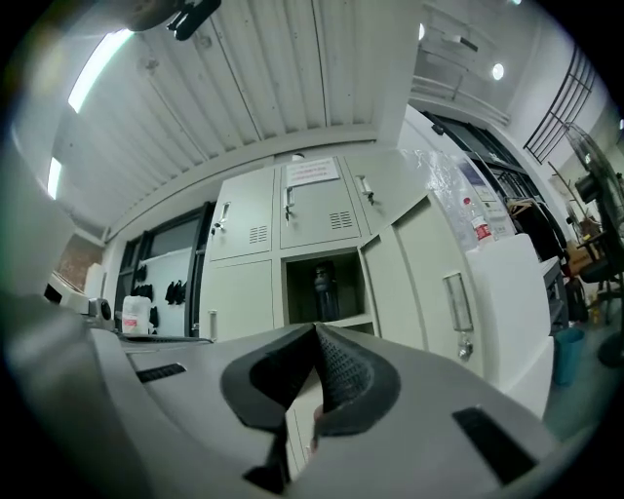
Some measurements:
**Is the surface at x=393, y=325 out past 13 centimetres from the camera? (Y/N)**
Y

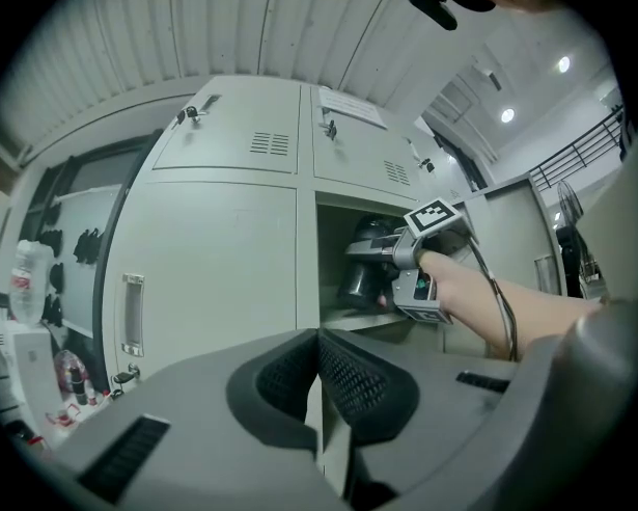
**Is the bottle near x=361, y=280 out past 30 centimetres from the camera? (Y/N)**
N

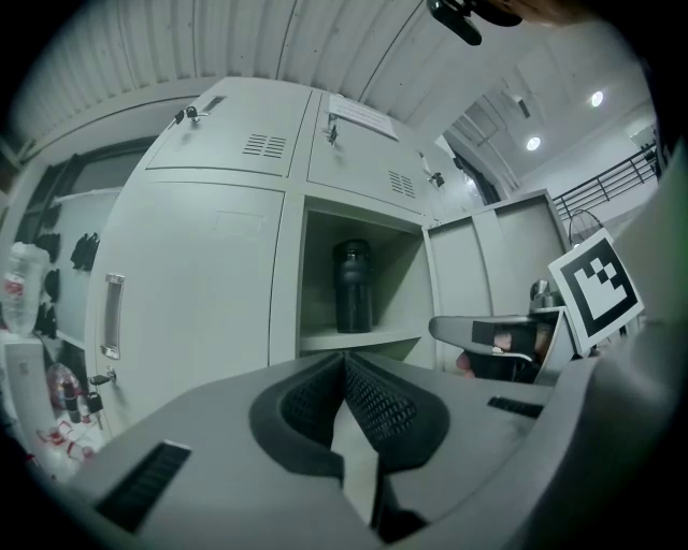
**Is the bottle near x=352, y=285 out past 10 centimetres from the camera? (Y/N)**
Y

